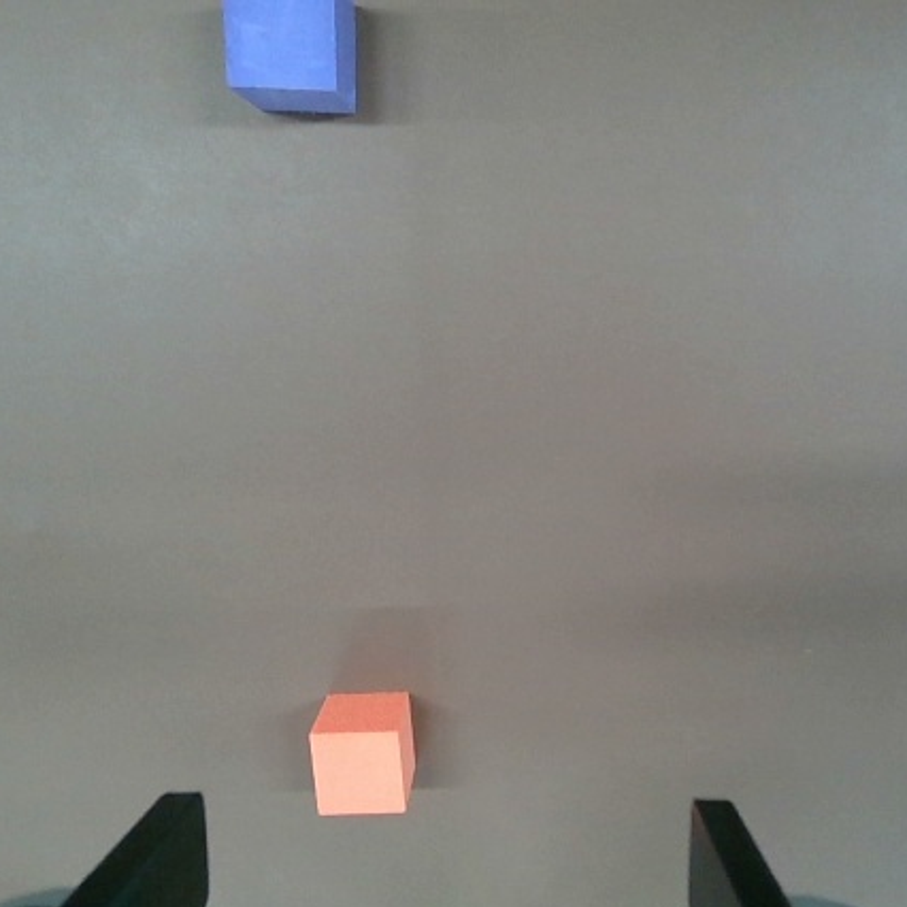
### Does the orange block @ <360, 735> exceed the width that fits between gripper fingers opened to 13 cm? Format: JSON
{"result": false}

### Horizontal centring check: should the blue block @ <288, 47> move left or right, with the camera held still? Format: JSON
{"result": "right"}

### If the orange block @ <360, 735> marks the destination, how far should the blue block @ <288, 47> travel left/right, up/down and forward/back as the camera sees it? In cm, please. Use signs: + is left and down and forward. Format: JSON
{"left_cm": -1.9, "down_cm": 40.0, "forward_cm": 11.1}

